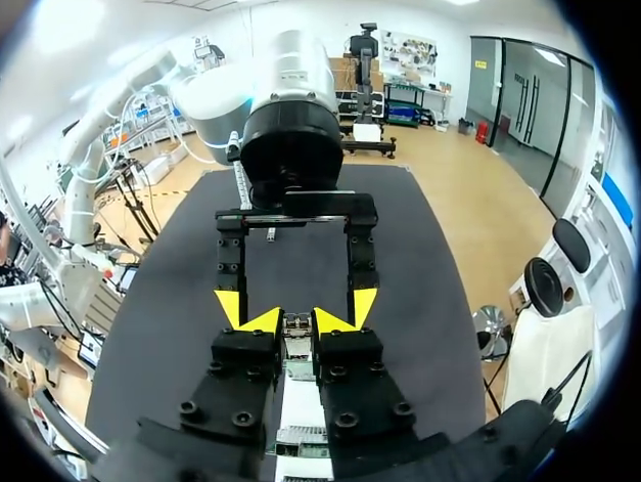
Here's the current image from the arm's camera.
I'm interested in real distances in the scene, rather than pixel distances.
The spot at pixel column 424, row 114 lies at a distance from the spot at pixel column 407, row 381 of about 4.11 meters.
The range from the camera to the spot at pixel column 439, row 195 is 1.76 meters.
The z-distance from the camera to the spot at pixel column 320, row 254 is 0.39 meters.
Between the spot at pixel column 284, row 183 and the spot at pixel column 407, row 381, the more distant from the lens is the spot at pixel column 407, row 381.
